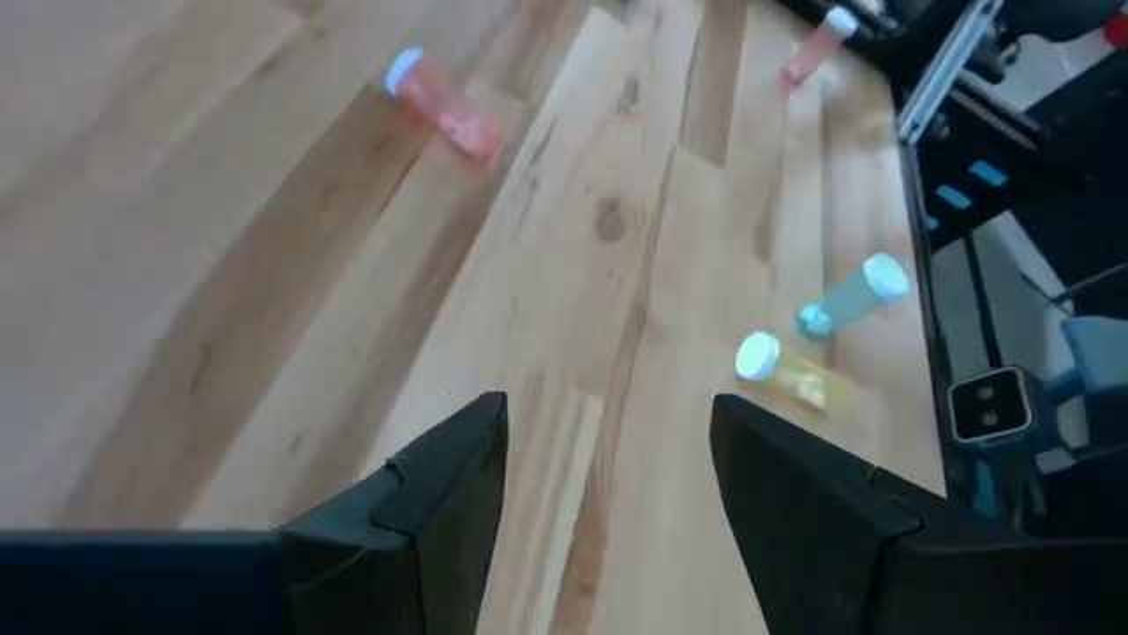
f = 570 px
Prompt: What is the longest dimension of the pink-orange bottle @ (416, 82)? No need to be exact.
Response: My estimate is 69 mm.

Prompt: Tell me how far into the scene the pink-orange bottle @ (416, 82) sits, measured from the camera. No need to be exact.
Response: 294 mm, roughly.

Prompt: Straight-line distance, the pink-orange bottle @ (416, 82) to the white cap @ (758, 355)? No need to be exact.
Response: About 228 mm.

